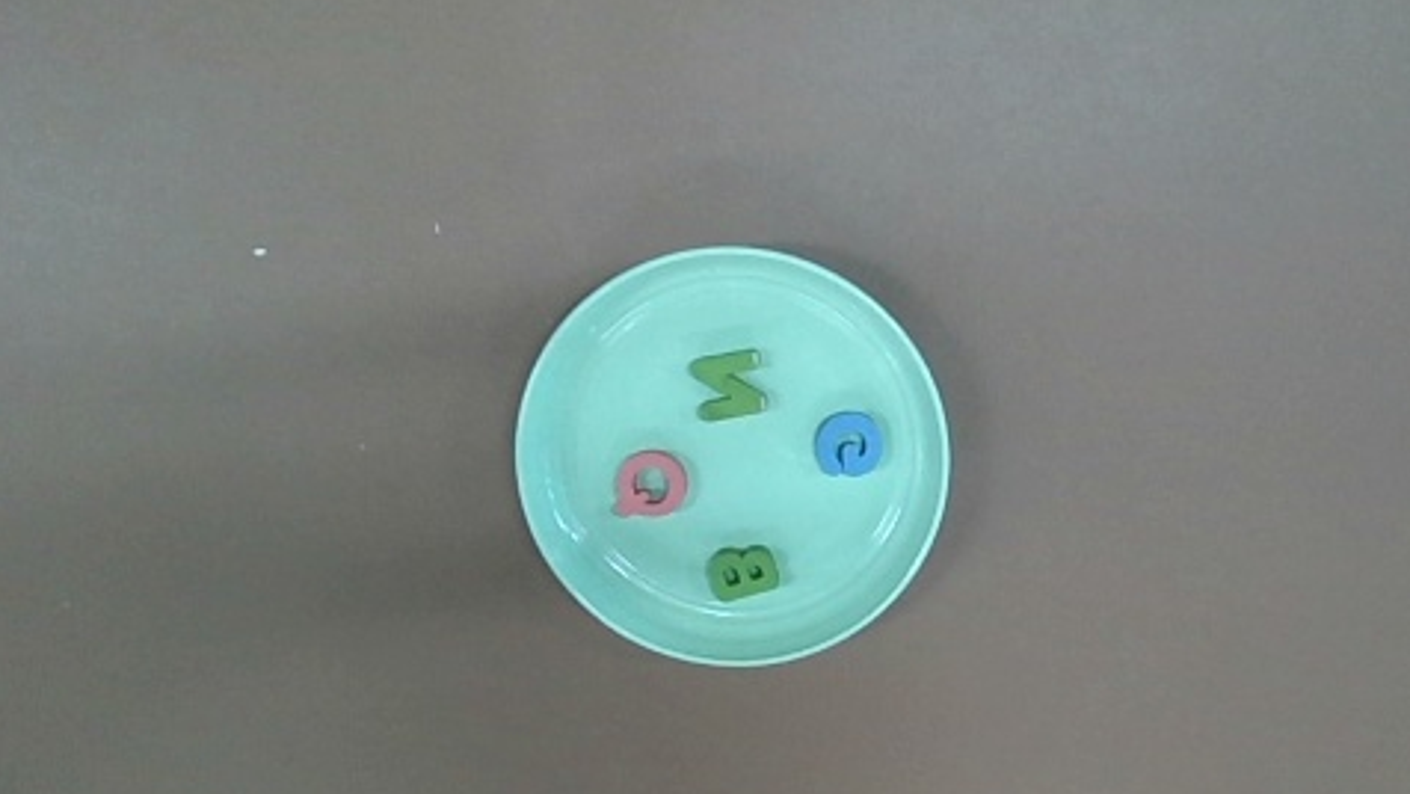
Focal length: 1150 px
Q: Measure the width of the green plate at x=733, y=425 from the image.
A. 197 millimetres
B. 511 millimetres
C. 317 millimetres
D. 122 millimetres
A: A. 197 millimetres
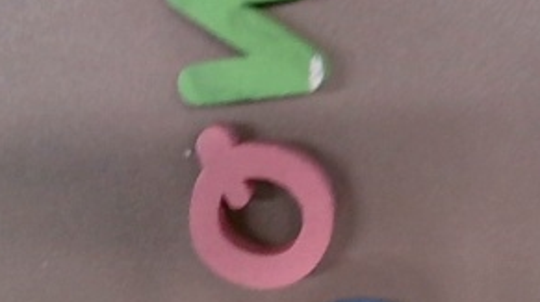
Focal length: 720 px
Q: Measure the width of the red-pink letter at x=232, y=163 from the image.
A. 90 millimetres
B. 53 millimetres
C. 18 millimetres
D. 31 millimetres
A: D. 31 millimetres
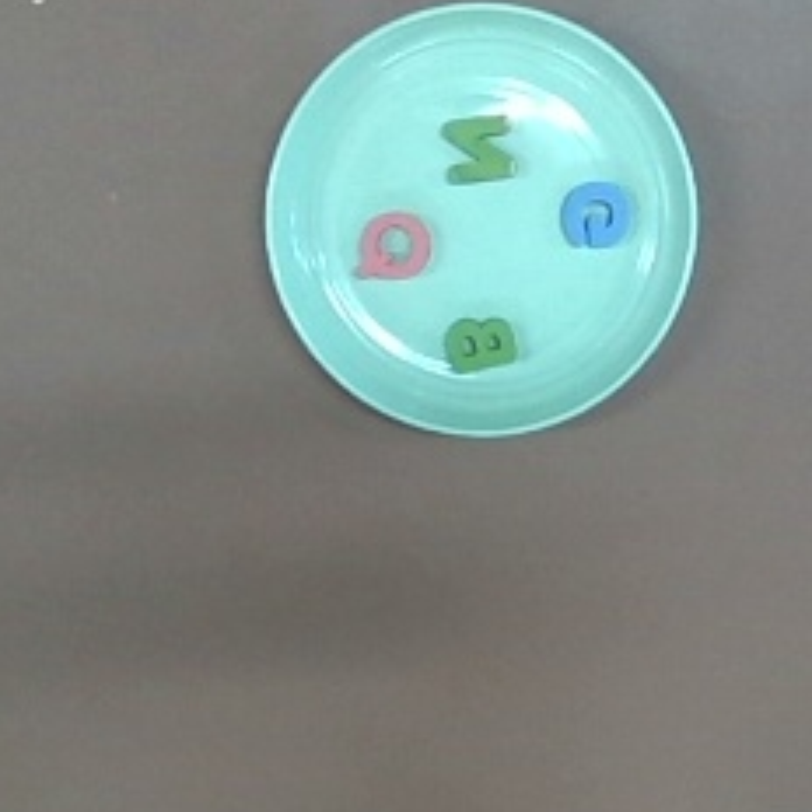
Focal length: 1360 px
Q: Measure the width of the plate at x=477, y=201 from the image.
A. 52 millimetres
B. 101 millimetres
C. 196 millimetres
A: C. 196 millimetres
